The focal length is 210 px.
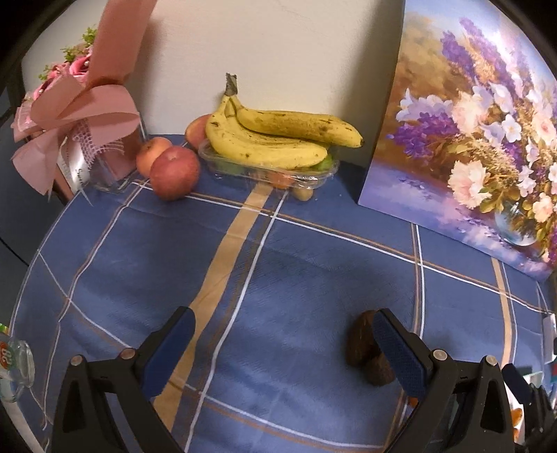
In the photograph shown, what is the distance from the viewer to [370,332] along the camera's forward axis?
169mm

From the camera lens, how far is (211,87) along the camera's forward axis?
279 millimetres

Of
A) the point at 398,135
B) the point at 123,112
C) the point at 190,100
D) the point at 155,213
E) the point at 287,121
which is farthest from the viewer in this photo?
the point at 190,100

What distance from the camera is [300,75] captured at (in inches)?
9.42

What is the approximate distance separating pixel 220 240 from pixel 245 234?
0.030m

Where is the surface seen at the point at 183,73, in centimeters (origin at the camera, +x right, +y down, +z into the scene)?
(-17.5, -30.5, 25.8)

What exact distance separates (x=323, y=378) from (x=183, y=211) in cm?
25.8

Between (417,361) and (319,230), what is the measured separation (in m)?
0.204

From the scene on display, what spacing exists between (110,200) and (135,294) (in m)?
0.203

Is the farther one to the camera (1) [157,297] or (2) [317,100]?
(2) [317,100]

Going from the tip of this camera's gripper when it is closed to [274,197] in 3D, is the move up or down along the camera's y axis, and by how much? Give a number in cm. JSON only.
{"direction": "up", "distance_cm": 9.8}

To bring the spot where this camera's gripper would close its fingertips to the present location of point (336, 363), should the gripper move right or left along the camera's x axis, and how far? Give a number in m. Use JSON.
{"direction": "right", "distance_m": 0.051}

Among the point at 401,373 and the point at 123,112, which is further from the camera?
the point at 123,112

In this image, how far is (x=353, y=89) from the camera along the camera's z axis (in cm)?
23.7

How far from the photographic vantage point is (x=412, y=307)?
0.202 meters

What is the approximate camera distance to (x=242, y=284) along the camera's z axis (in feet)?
0.698

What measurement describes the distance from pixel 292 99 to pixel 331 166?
0.451ft

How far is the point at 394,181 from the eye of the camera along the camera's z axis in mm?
244

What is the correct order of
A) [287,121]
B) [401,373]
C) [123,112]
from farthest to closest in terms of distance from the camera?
[287,121] > [123,112] > [401,373]

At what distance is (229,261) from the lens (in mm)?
226

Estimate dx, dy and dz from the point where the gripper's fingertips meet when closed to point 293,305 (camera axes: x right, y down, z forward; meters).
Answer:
(0.012, 0.025, 0.073)

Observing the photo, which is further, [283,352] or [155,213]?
[155,213]

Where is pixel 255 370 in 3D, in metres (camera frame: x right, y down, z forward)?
(-0.023, 0.113, 0.167)

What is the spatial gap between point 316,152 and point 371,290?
0.176 metres

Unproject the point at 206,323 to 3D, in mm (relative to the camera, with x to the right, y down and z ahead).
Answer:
(-72, 76, 188)

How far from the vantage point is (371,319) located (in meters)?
0.174

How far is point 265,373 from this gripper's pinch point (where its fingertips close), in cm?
8.9
